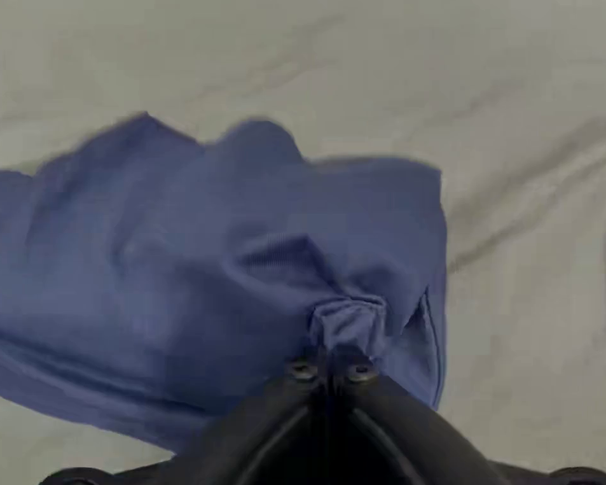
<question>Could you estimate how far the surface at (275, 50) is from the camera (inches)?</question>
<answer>8.1 inches</answer>
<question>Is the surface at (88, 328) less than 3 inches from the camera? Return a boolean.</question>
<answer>False</answer>
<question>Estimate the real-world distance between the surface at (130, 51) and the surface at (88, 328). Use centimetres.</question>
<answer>18.7 centimetres</answer>
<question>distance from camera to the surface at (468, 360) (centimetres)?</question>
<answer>15.0 centimetres</answer>
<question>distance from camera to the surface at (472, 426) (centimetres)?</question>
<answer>14.1 centimetres</answer>
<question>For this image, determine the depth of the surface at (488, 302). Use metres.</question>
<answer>0.158 metres</answer>
